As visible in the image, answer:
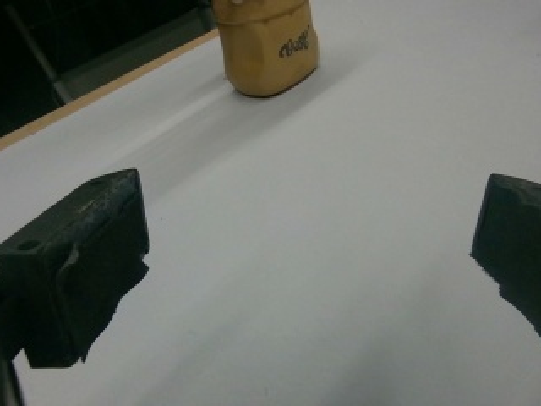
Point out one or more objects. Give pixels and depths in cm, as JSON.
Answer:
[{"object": "cup", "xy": [269, 44], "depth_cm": 28.0}]

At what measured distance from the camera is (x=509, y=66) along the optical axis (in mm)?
256

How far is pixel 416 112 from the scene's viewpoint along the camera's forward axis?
24.2 cm

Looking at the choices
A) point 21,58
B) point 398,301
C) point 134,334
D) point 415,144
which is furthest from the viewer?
point 21,58

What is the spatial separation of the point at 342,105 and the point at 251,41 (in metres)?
0.085

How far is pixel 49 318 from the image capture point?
0.219ft

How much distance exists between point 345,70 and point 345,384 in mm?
260

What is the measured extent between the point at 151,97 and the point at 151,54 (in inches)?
62.73

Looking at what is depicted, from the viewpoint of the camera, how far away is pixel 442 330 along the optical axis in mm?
135

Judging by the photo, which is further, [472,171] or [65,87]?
[65,87]

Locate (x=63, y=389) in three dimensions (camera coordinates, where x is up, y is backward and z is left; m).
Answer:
(-0.079, -0.156, 0.087)

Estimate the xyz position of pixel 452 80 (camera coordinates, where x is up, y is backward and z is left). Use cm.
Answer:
(8.9, -26.1, -13.2)

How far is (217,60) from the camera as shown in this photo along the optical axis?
0.410 metres

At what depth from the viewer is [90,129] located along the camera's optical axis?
0.352 m

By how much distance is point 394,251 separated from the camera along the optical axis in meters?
0.166

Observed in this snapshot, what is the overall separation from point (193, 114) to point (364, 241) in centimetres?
20.9

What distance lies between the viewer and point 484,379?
120 mm
